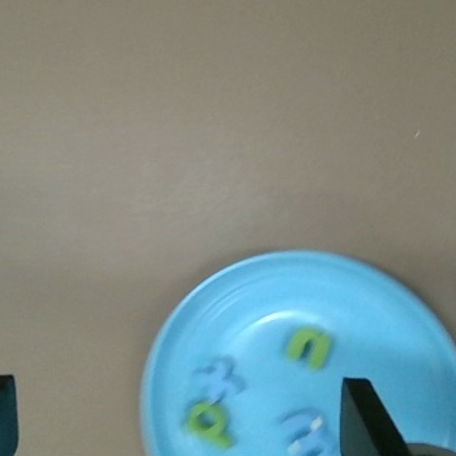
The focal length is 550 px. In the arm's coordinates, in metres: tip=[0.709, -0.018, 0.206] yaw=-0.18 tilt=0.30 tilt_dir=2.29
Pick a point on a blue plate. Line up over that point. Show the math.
Blue plate: at (251, 360)
Spot straight below the gripper: (272, 324)
Offset right in the picture ≈ -0.015 m
Offset up in the picture ≈ -0.024 m
Picture right, in the arm's axes = (cos(yaw), sin(yaw)) = (cos(-0.18), sin(-0.18)) = (0.984, -0.179)
Picture up, in the arm's axes = (-sin(yaw), cos(yaw)) = (0.179, 0.984)
Move = offset right × picture right + offset up × picture up = -0.015 × (0.984, -0.179) + (-0.024) × (0.179, 0.984) = (-0.019, -0.021) m
New position = tip + move = (0.709, -0.018) + (-0.019, -0.021) = (0.690, -0.039) m
Distance to move = √((-0.019)² + (-0.021)²) = 0.028 m
Lined up already (within 0.02 m)? 0.028 ≥ 0.02, so no
